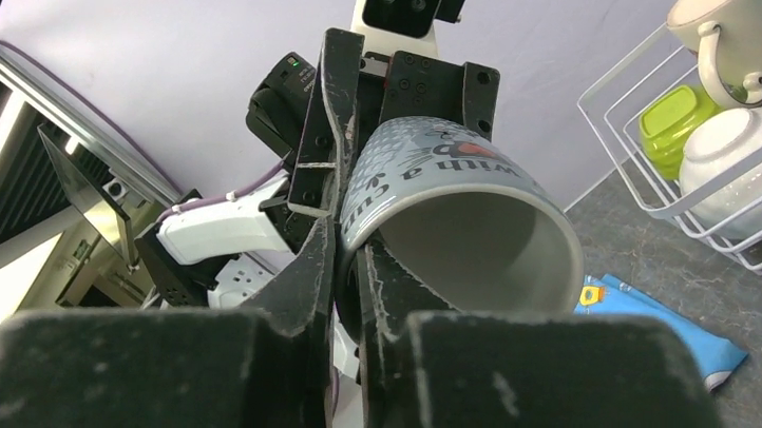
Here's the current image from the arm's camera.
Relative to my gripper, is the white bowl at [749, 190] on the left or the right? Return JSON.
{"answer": "right"}

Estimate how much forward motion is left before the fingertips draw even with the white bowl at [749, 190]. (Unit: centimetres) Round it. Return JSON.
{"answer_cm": 12}

